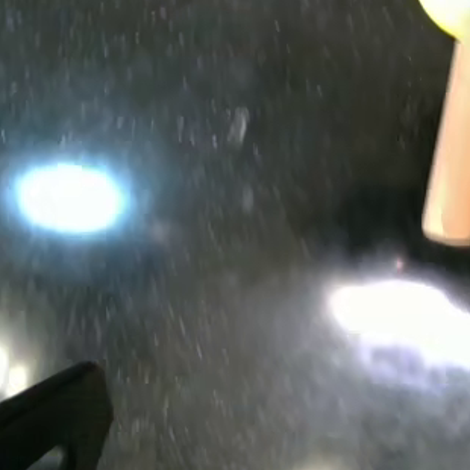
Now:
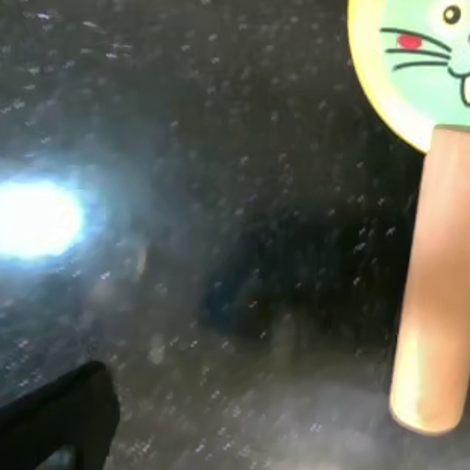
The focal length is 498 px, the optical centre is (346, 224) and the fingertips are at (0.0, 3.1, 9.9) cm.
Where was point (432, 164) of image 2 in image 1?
[463, 45]
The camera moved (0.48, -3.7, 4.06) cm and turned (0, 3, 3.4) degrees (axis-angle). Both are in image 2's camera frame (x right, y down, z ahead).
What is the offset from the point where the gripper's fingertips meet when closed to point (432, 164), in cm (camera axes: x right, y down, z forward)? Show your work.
In image 1: (463, 45)
Lens distortion: small
Without the rotation = (463, 45) rotated by (0, -3, -3.4) degrees = (425, 41)
Disparity in y = 41 − 164 = -123 px
Pixels from centre = 41 − 224 = -183 px
Depth = (focal length × move down − pixels from centre × move ahead) ÷ disparity = (498 × (-3.7) − (-183) × 4.06) ÷ (-123) = (-1842.6 − (-742.98)) ÷ (-123) = -1099.62 ÷ (-123) = 8.9 cm
Right of the camera = (x − centre x) × depth ÷ focal length = (432 − 346) × 8.9 ÷ 498 = 1.5 cm
Down from the camera = (y − centre y) × depth ÷ focal length = (164 − 224) × 8.9 ÷ 498 = -1.1 cm
Offset = (right, down, depth) − fingertips = (1.5, -1.1, 8.9) − (0.0, 3.1, 9.9) = (1.5, -4.2, -1.0) cm
Would closing now pinch that exact spot? no
